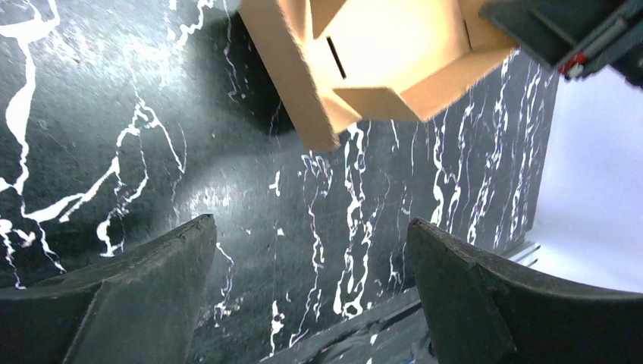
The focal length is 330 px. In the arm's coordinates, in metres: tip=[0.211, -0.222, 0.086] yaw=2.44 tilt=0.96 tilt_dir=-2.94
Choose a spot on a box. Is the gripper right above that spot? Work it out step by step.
Box: at (374, 60)
Where the gripper would land: (235, 198)
Error right in the picture ≈ 0.109 m
Error up in the picture ≈ 0.093 m
Picture right, in the arm's axes = (cos(yaw), sin(yaw)) = (cos(2.44), sin(2.44)) = (-0.764, 0.645)
Picture up, in the arm's axes = (-sin(yaw), cos(yaw)) = (-0.645, -0.764)
Move = error right × picture right + error up × picture up = 0.109 × (-0.764, 0.645) + 0.093 × (-0.645, -0.764) = (-0.143, -0.001) m
New position = tip + move = (0.211, -0.222) + (-0.143, -0.001) = (0.068, -0.223) m
Distance to move = √((-0.143)² + (-0.001)²) = 0.143 m
Lined up (within 0.02 m)? 0.143 ≥ 0.02, so no
